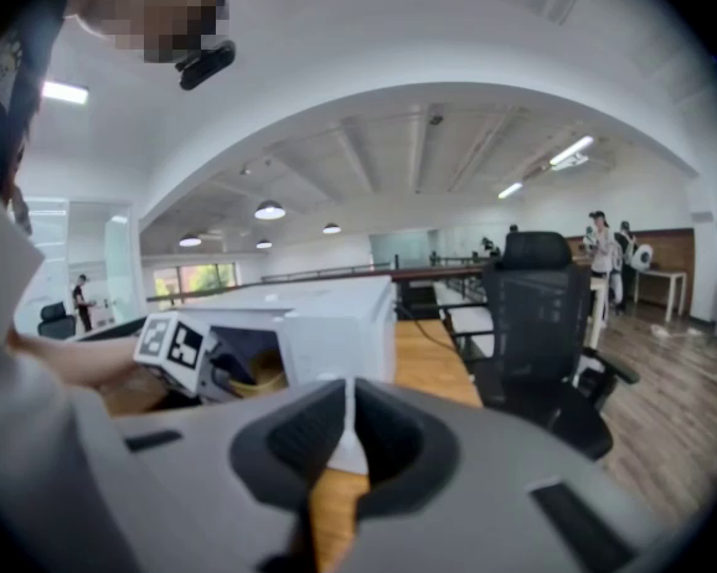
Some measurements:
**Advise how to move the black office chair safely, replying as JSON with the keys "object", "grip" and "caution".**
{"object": "black office chair", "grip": "hold the backrest frame firmly and push gently", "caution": "keep clear of the nearby table and cable"}

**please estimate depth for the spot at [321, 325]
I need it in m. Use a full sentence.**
The distance between the lens and the spot at [321, 325] is 0.17 m.

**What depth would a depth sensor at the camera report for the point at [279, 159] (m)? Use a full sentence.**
The camera sees the point at [279, 159] at a depth of 3.23 m.

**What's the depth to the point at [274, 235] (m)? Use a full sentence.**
Along the camera's viewing axis, the point at [274, 235] is 6.30 m out.

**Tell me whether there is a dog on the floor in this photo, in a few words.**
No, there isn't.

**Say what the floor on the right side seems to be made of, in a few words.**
Wood or wood-look planks

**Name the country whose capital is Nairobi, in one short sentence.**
Nairobi is the capital of Kenya.

